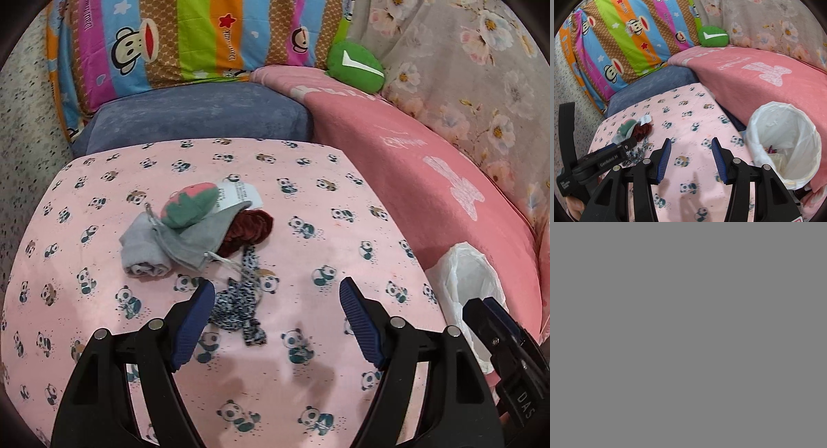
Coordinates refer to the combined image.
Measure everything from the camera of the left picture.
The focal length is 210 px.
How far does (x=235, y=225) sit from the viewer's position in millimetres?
203

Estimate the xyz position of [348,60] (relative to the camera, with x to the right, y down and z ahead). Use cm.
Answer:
(39.9, -88.9, 85.1)

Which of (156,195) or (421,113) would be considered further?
(421,113)

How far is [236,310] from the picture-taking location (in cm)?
18.4

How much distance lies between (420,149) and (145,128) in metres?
0.76

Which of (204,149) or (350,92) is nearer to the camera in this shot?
(204,149)

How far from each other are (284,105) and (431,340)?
2.397 feet

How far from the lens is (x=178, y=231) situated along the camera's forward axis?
0.662ft

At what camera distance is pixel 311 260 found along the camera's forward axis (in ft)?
0.81

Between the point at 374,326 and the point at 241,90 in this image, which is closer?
the point at 374,326

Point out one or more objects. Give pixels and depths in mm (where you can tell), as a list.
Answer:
- speckled floor (21, 145)
- blue cushion (193, 113): 487 mm
- black-and-white patterned band (237, 304)
- grey pouch (165, 241): 180 mm
- pink panda cloth (309, 193): 325 mm
- striped monkey-print pillow (172, 45)

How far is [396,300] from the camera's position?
22.3 cm

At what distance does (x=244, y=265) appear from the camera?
0.733 ft

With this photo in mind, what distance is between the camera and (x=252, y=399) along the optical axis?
5.41 inches

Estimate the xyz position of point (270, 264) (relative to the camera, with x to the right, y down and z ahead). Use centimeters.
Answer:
(-0.6, 4.5, 23.3)

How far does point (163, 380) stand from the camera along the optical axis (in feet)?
0.15

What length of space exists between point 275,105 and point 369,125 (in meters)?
0.31

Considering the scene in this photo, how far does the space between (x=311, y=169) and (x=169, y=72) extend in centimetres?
70.9
